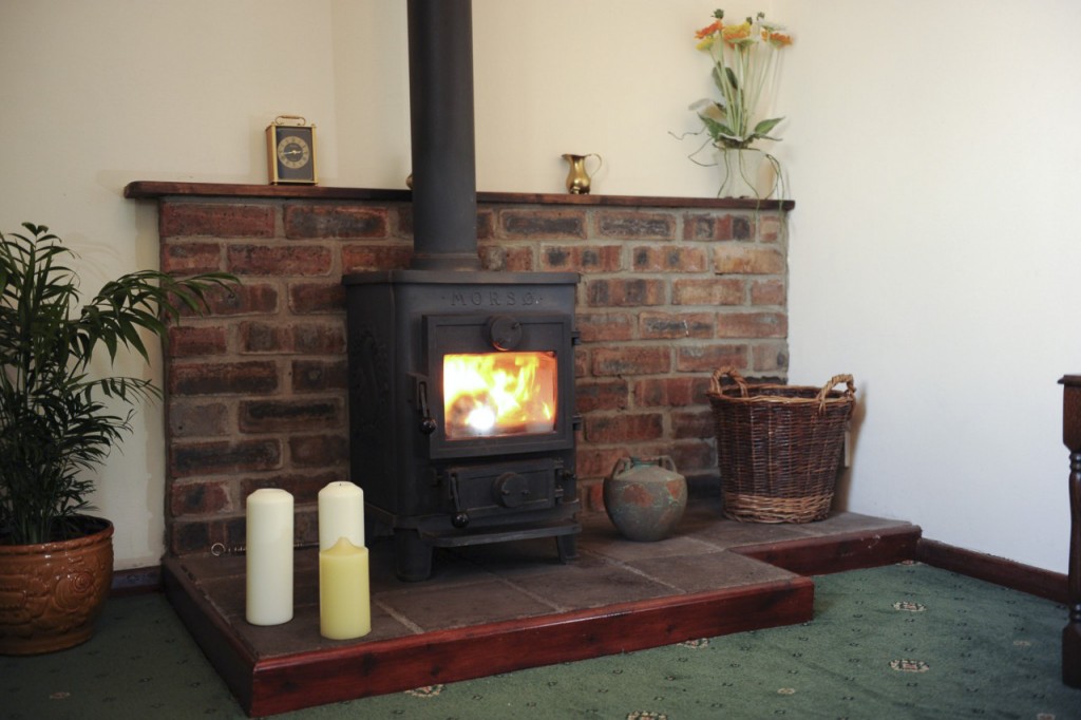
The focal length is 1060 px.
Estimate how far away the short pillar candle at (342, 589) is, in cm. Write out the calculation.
Edges: (343, 537), (345, 640)
Real size ≈ 19.1 cm
Apparent size = √((345 − 343)² + (640 − 537)²) = 103 px
Depth = focal length × real size / apparent size = 1060 × 19.1 / 103 = 196.6 cm
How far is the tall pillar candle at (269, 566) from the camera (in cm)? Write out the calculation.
Edges: (269, 488), (269, 626)
Real size ≈ 27.0 cm
Apparent size = 626 − 488 = 138 px
Depth = focal length × real size / apparent size = 1060 × 27.0 / 138 = 207.4 cm
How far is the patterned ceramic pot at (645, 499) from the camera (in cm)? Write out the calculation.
Edges: (645, 459), (645, 542)
Real size ≈ 20.9 cm
Apparent size = 542 − 459 = 83 px
Depth = focal length × real size / apparent size = 1060 × 20.9 / 83 = 266.9 cm
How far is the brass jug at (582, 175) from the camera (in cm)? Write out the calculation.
Edges: (581, 154), (581, 195)
Real size ≈ 12.0 cm
Apparent size = 195 − 154 = 41 px
Depth = focal length × real size / apparent size = 1060 × 12.0 / 41 = 310.2 cm
